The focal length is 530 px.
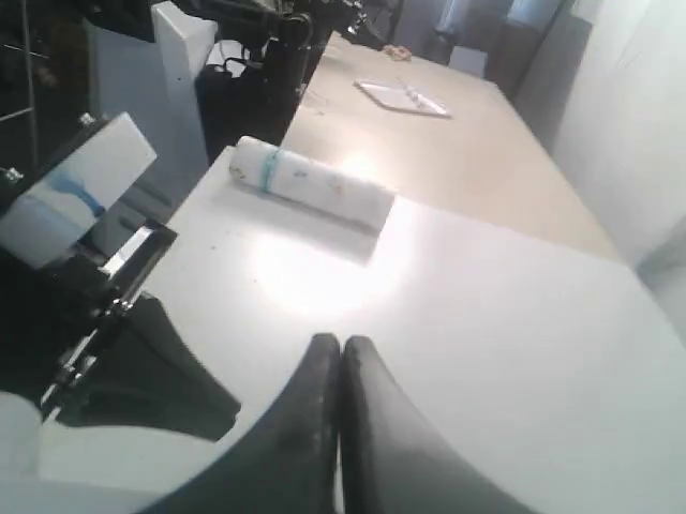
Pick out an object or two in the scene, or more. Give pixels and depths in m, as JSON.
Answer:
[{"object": "white rolled cloth", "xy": [313, 182], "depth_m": 0.762}, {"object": "wooden table", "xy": [450, 139], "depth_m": 1.337}]

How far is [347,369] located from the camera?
0.098m

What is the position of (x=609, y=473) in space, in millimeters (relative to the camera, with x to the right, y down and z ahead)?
(256, 229, 511)

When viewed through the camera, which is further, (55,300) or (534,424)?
(534,424)

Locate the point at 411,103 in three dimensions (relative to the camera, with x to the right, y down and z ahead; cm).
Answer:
(19.0, -36.2, 144.8)

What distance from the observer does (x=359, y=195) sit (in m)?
0.762

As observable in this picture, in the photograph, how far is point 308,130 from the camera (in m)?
1.074

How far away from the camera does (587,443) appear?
0.537m

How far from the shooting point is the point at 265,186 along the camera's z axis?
2.533ft

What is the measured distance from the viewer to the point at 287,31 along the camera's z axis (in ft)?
3.404

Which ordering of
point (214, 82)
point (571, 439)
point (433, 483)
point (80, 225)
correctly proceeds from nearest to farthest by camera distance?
point (433, 483), point (80, 225), point (571, 439), point (214, 82)

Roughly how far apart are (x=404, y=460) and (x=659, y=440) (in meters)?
0.628

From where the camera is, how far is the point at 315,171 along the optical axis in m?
0.757

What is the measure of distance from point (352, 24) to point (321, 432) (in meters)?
1.093

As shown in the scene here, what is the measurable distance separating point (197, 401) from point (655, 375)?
653 millimetres

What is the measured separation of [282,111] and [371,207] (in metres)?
0.469

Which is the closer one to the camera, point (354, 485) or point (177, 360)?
point (354, 485)

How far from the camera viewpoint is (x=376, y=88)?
1.468 metres
